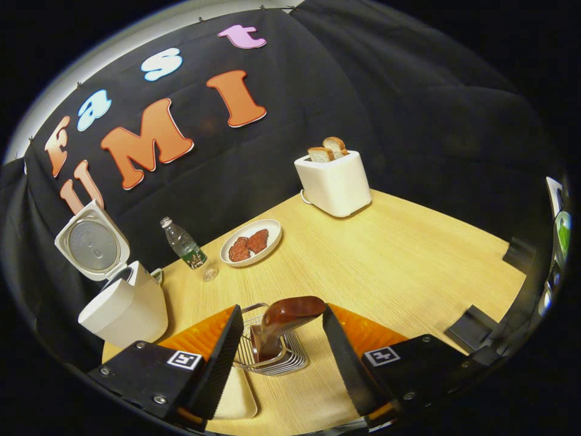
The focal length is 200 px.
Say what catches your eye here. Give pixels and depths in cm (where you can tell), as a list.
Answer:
- pale worktop [405, 266]: 26.3 cm
- wire chopstick holder [271, 358]
- open white rice cooker [122, 303]
- brown wooden spoon [279, 321]: 11.0 cm

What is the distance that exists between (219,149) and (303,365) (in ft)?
2.46

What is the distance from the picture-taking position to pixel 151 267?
723 millimetres

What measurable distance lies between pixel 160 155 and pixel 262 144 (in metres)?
0.41

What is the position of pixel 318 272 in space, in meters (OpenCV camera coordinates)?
(0.053, 0.114, 0.345)

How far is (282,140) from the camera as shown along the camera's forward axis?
2.338 feet

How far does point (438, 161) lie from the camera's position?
1.826 feet

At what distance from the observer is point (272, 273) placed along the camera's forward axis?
39.6 cm

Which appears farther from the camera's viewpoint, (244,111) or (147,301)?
(244,111)

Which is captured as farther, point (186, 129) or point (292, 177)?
point (292, 177)

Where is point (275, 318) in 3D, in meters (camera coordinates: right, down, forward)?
(-0.009, 0.075, 0.112)

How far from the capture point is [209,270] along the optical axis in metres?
0.46

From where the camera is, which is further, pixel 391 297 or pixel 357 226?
pixel 357 226

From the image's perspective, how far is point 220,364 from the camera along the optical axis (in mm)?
68

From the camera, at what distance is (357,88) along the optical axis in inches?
25.89

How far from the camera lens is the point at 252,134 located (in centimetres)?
66.7

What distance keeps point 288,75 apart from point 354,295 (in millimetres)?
883

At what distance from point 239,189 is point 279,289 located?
51.2 centimetres
